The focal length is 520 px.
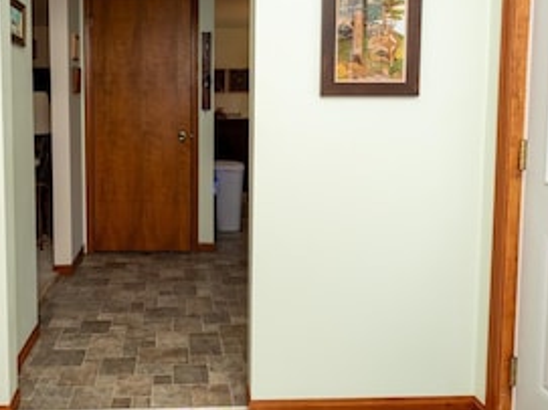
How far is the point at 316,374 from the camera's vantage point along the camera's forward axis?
2.20 meters

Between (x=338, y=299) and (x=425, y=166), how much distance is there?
24.3 inches

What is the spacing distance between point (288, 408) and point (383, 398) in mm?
383

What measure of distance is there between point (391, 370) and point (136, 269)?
6.99ft

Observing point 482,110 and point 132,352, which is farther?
point 132,352

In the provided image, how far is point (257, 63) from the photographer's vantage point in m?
1.92

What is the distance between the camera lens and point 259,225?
2.04 m

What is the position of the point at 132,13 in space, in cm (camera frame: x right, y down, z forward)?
(-110, -149, 372)

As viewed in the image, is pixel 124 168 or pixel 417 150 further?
pixel 124 168

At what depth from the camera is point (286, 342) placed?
215cm

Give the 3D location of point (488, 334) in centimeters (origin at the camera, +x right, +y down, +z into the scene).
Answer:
(77, 46, 219)

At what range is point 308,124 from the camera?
1.99 meters

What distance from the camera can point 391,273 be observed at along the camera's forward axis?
7.13 ft

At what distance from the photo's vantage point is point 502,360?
7.02 feet

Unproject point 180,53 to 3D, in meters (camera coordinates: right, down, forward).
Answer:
(-0.74, -1.19, 3.86)

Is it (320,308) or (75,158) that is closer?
(320,308)

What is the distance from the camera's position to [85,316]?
2988 millimetres

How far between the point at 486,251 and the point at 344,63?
897 mm

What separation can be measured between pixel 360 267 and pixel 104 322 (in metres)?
1.56

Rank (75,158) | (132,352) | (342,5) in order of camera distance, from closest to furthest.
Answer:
(342,5)
(132,352)
(75,158)

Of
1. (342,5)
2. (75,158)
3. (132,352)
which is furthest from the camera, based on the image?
(75,158)

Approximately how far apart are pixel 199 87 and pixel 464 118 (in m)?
2.35

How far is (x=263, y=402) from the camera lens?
217 cm
